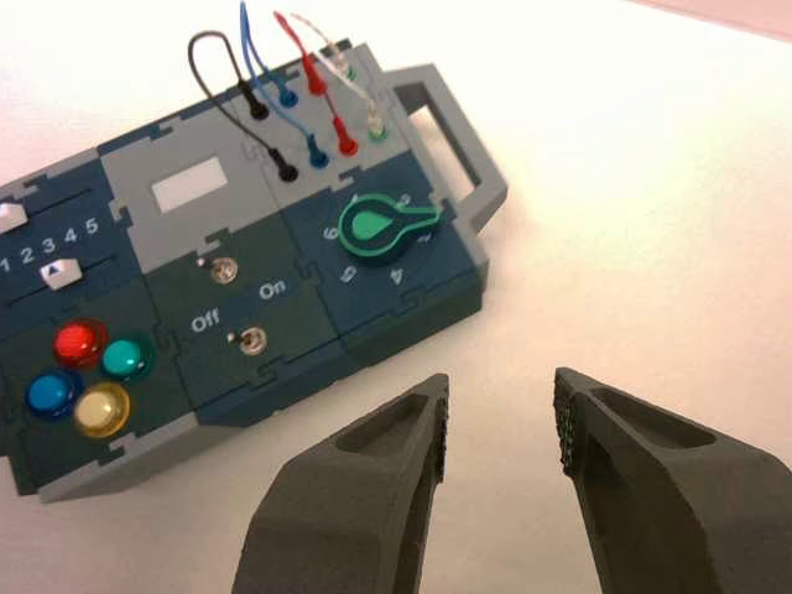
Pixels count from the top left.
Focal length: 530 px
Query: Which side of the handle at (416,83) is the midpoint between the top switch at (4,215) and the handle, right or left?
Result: left
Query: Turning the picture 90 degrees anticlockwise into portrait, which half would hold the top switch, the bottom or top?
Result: bottom
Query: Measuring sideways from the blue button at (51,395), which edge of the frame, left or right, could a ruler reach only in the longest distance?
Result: right
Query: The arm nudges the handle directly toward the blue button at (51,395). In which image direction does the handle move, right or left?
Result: left
